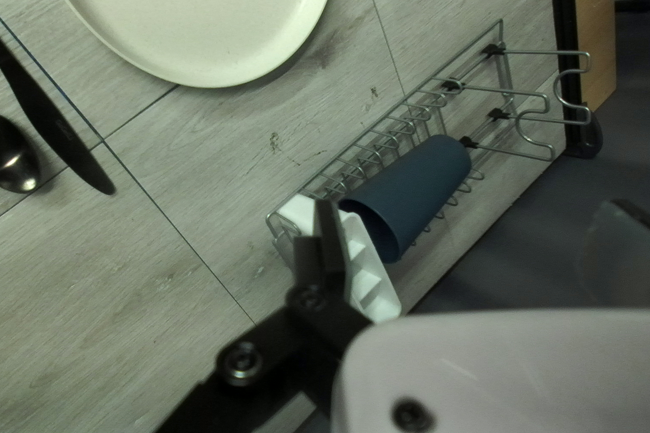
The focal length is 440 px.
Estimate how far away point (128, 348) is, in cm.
43.3
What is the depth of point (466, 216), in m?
0.667
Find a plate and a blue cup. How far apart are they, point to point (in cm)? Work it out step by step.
Plate: at (204, 42), depth ≈ 37.7 cm
Blue cup: at (398, 200), depth ≈ 44.4 cm
Gap across the image ≈ 22.9 cm
Depth gap = 44.4 − 37.7 = 6.7 cm
Total distance = √(gap across the image² + depth gap²) = √(22.9² + 6.7²) = 23.9 cm
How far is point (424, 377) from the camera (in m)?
0.073
